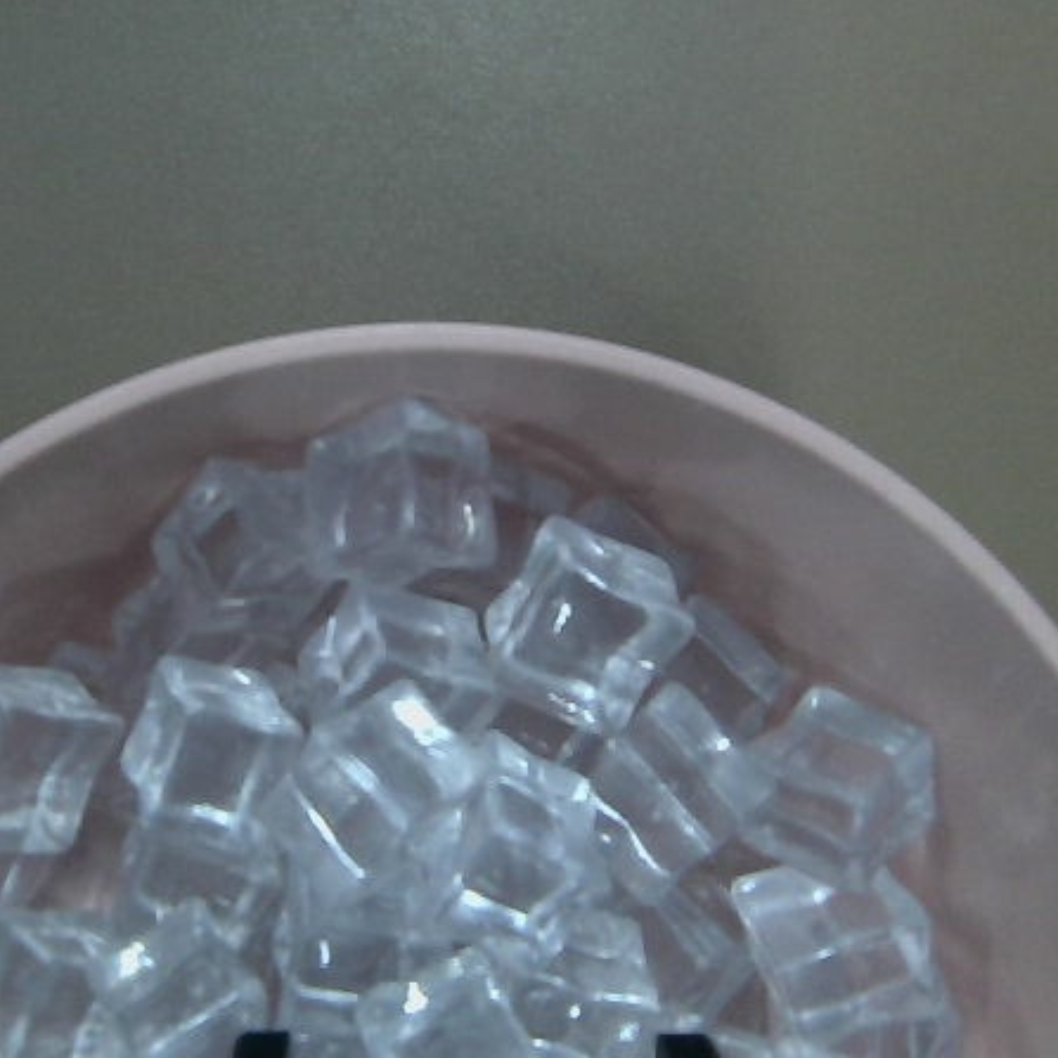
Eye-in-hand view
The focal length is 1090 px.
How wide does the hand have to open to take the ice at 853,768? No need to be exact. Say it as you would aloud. Thirty millimetres.
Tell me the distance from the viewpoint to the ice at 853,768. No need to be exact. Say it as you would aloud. One hundred seventy-three millimetres.
